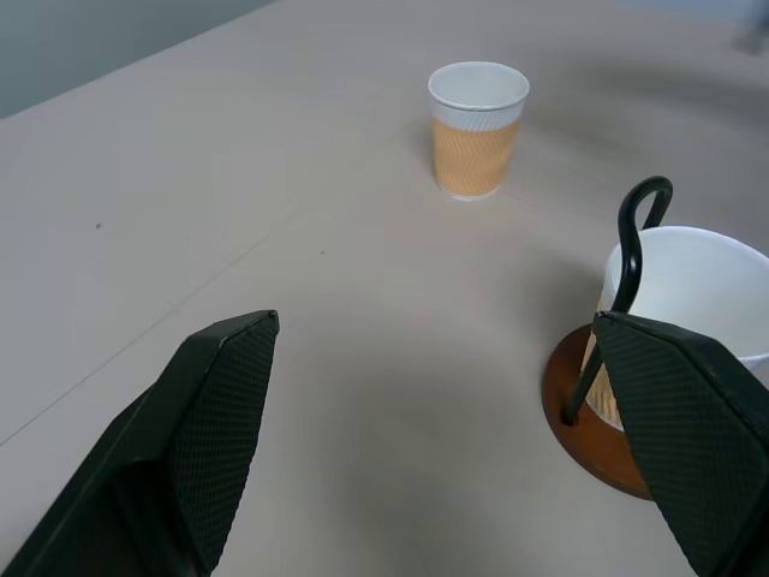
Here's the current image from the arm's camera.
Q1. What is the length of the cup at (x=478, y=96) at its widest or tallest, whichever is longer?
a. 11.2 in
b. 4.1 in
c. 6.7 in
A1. b.

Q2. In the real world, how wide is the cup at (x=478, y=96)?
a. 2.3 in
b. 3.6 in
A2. a.

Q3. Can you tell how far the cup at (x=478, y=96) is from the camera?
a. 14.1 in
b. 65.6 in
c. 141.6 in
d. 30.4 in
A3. a.

